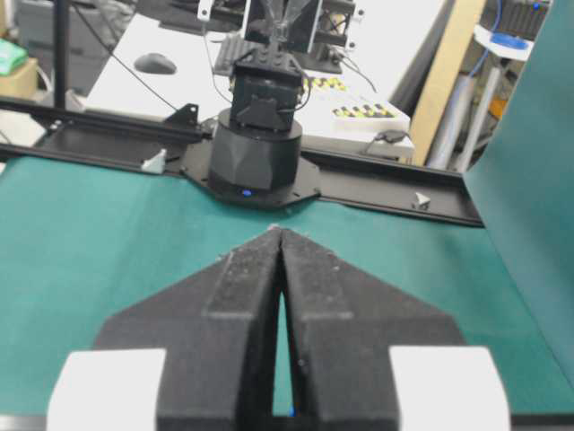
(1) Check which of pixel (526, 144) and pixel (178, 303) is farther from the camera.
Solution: pixel (526, 144)
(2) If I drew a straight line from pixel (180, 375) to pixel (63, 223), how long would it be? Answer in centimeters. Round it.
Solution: 64 centimeters
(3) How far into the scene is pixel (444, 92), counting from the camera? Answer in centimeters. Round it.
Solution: 226 centimeters
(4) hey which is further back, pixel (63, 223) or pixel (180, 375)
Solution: pixel (63, 223)
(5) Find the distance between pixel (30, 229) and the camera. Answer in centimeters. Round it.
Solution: 65 centimeters
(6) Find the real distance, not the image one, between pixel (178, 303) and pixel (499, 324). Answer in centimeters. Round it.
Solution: 62 centimeters
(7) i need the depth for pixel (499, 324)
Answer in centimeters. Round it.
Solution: 66 centimeters
